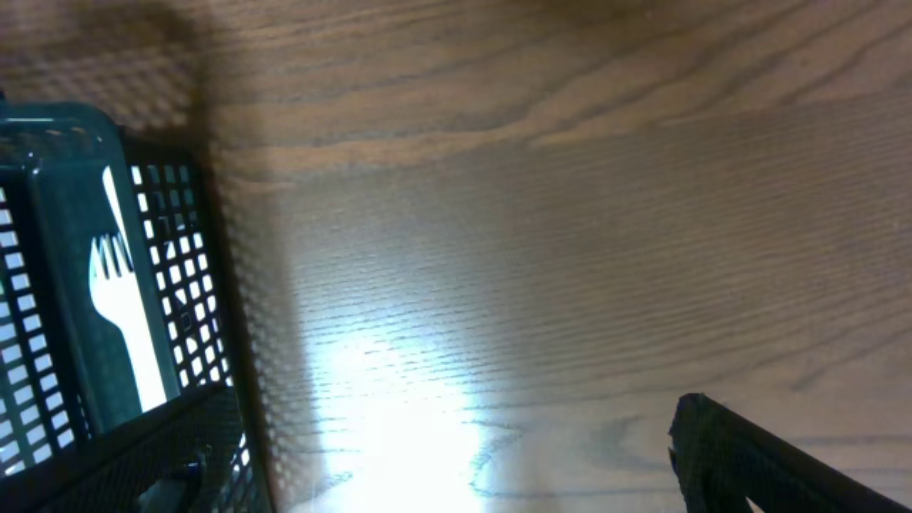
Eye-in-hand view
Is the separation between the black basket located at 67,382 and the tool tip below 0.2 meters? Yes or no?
no
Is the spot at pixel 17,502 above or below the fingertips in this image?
below
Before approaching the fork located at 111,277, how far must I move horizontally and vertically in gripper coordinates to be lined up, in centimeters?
20.1 centimeters left; 5.3 centimeters down
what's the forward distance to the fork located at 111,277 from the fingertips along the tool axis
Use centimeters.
16.6 centimeters
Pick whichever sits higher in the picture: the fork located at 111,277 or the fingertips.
the fork located at 111,277
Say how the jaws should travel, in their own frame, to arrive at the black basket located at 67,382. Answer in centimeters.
23.3 centimeters left; 11.4 centimeters down; 14.6 centimeters forward
